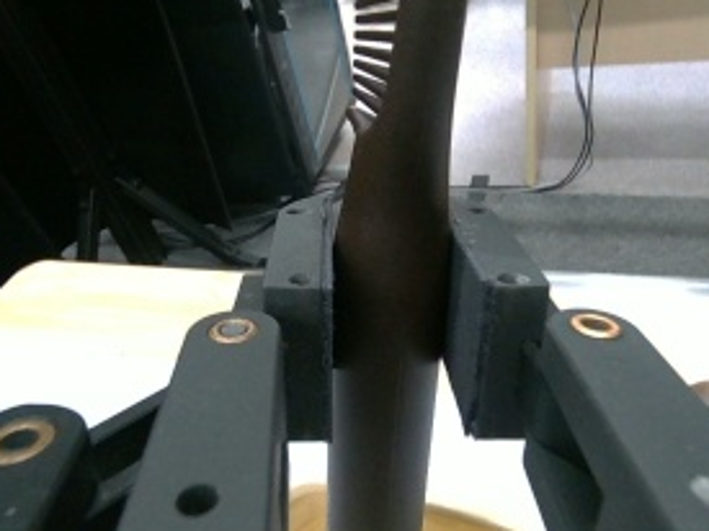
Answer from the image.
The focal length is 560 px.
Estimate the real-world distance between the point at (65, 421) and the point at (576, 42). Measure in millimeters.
1411 millimeters

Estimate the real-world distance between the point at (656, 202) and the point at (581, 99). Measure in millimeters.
319 millimeters

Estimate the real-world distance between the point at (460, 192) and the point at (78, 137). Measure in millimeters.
982 millimeters

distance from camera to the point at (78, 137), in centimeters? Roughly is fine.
121 centimeters

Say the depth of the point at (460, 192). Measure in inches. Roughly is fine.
63 inches

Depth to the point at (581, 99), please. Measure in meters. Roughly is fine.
1.36 meters

